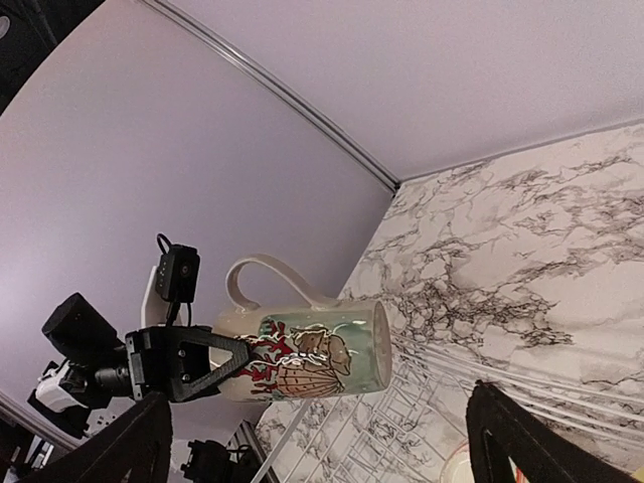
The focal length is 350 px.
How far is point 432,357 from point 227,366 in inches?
11.83

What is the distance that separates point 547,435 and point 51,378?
57.2 centimetres

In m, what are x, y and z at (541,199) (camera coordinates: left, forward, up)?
(-0.328, 0.424, 0.057)

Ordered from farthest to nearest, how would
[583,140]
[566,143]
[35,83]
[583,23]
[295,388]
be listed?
[35,83] > [566,143] > [583,140] > [583,23] > [295,388]

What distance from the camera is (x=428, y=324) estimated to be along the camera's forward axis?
19.12 inches

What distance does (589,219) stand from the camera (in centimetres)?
33.3

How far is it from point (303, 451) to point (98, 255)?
0.575 metres

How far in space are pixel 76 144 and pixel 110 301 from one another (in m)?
0.362

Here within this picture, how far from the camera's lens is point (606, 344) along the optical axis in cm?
24.1

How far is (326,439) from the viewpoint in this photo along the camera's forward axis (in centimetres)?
49.7

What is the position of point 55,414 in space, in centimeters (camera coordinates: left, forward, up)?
(40.9, 39.4, -27.7)

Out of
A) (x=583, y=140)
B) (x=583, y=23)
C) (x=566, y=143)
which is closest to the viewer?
(x=583, y=23)

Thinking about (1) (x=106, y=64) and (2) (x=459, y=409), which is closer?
(2) (x=459, y=409)

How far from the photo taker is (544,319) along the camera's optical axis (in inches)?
12.68

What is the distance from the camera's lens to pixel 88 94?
64.6 cm

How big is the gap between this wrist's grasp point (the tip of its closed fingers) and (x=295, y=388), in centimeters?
16.8

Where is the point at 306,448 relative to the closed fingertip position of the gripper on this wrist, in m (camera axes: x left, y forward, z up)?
(0.014, 0.426, -0.305)

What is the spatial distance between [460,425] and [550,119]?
1.541 feet

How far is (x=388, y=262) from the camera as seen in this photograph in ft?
2.260

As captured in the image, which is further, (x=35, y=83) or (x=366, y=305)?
(x=35, y=83)

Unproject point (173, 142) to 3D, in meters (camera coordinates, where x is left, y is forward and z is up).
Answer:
(0.320, 0.727, 0.220)

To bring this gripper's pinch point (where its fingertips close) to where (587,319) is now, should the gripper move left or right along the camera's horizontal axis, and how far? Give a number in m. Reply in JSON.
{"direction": "right", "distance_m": 0.281}

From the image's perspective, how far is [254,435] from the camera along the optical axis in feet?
2.246

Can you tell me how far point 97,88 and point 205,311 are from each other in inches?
23.22

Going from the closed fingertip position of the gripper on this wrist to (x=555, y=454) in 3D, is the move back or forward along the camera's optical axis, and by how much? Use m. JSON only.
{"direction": "back", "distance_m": 0.043}

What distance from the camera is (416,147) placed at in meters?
0.742
